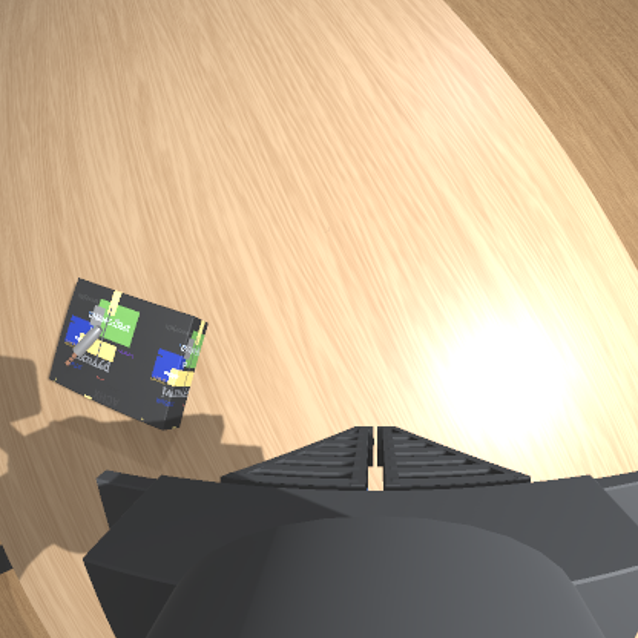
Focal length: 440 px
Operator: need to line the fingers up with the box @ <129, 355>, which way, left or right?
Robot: left
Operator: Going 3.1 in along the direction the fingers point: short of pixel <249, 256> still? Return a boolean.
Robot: true
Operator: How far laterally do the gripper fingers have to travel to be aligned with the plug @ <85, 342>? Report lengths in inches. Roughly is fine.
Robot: left 8 in
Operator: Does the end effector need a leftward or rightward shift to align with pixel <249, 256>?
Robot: left
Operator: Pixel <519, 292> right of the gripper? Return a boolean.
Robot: true
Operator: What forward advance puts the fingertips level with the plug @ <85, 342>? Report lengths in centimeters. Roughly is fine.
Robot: approximately 13 cm
